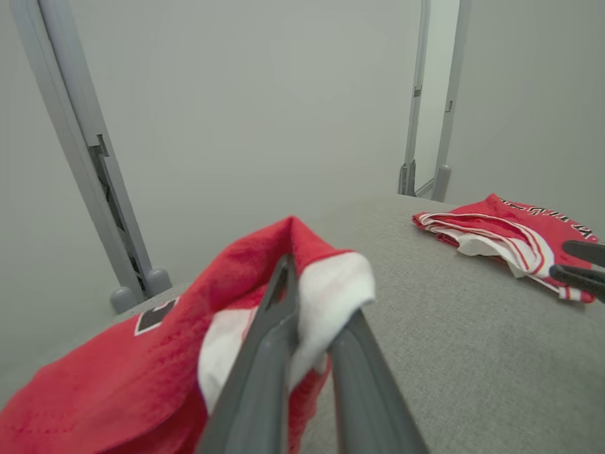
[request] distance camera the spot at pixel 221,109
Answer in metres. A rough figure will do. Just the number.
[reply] 0.62
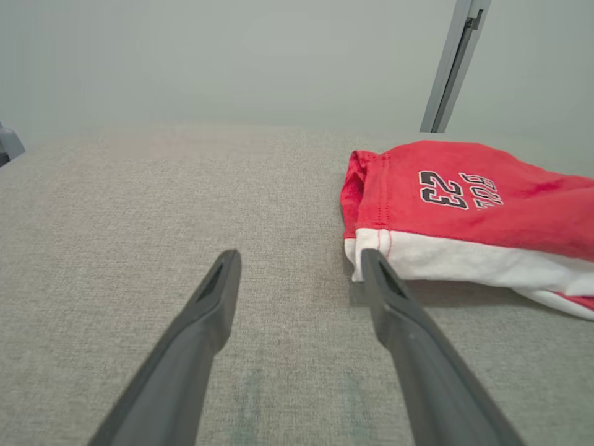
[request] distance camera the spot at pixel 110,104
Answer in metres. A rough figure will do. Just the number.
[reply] 0.67
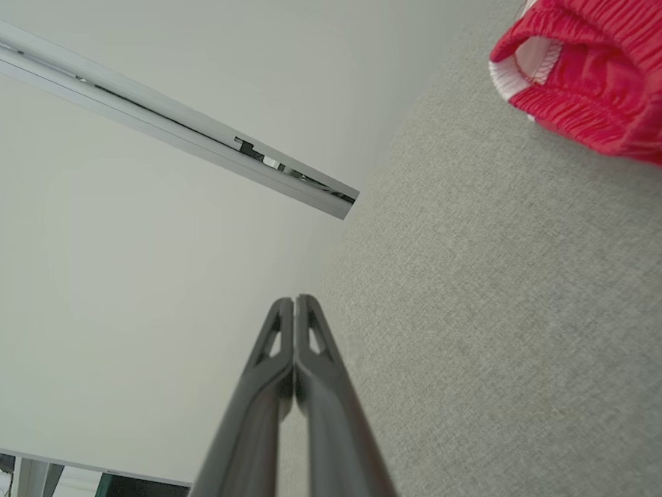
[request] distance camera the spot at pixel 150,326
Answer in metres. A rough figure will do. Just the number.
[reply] 0.78
